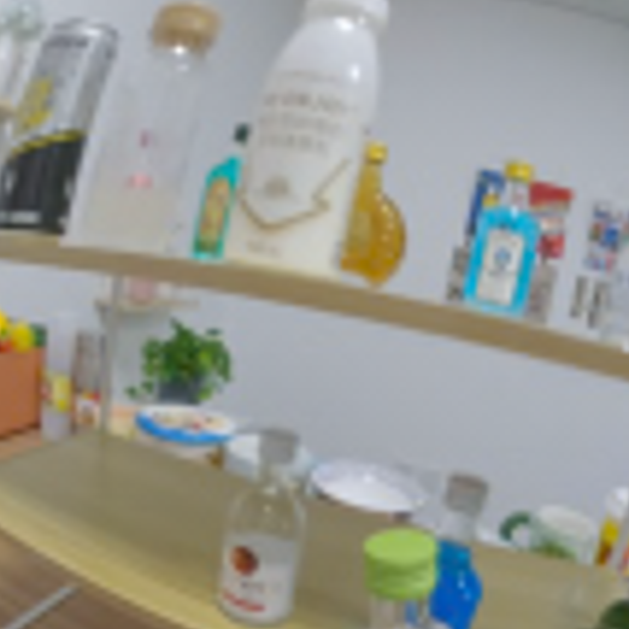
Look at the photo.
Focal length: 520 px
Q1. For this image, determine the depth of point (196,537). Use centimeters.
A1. 29.8

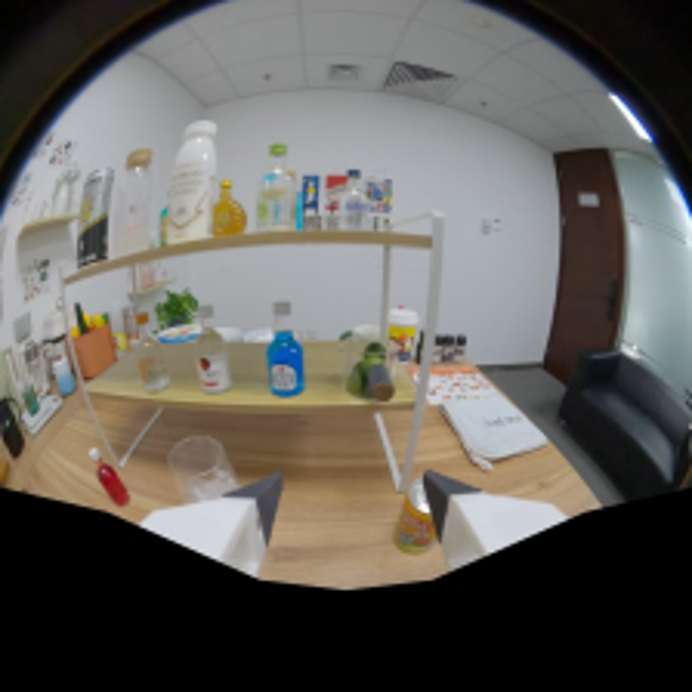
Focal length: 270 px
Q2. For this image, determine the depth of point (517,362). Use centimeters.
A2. 243.6

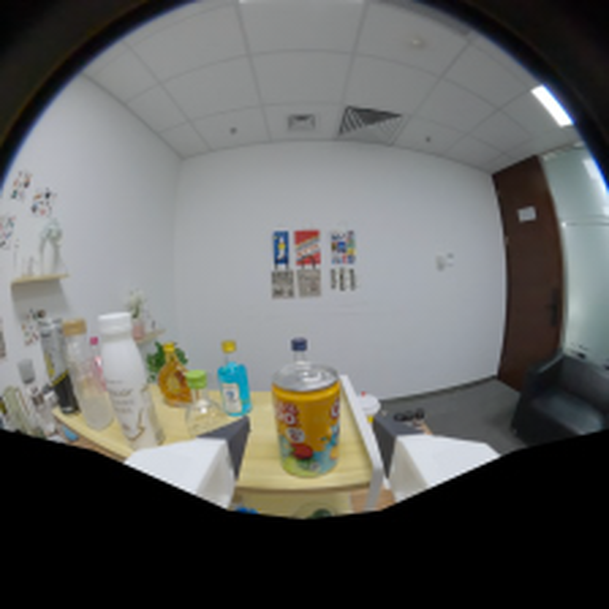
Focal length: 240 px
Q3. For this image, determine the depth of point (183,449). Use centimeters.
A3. 7.5

